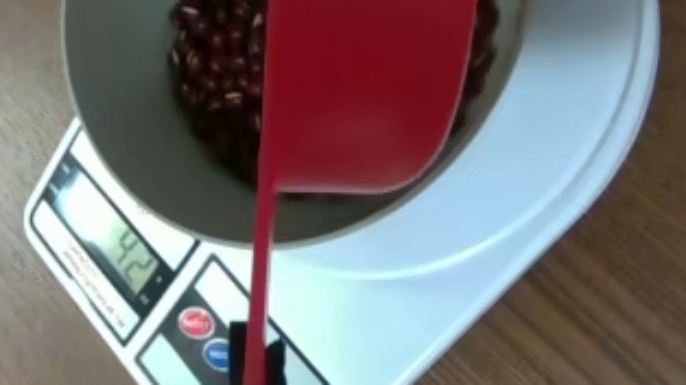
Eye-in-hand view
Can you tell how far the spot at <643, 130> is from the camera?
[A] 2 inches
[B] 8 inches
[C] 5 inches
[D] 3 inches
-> [B] 8 inches
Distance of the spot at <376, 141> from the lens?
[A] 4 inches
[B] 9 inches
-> [A] 4 inches
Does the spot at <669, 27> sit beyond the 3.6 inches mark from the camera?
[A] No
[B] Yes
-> [B] Yes
